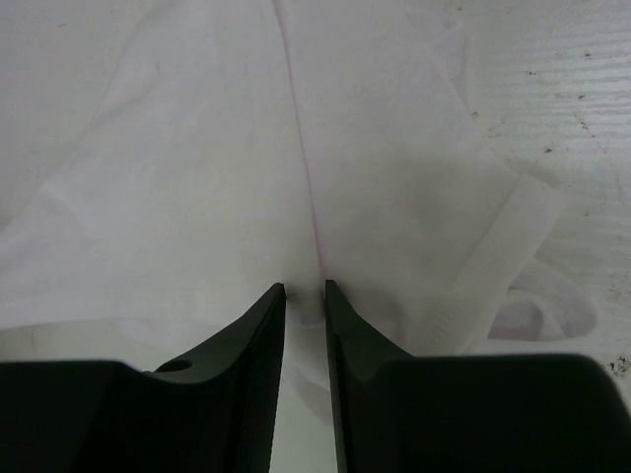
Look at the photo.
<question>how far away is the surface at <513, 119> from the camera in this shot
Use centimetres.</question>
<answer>13.0 cm</answer>
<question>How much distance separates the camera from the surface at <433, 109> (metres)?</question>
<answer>0.143 m</answer>
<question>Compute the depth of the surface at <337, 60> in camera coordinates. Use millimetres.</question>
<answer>160 mm</answer>
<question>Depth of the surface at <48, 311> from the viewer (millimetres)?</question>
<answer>342 mm</answer>
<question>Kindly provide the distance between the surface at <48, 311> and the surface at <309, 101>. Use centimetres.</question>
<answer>31.8 cm</answer>
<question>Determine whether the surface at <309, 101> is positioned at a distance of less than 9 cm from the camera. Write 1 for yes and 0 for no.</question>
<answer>0</answer>
